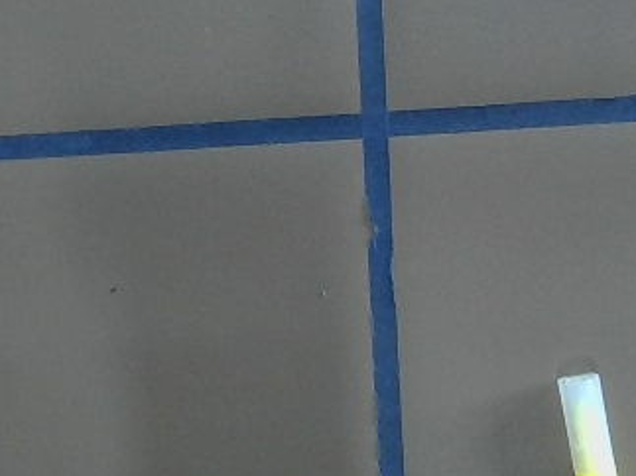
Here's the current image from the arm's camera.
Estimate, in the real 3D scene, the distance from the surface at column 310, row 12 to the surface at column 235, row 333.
13.1 cm
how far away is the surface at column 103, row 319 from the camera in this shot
Around 37.5 cm.
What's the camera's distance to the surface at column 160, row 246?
37.0 cm from the camera.
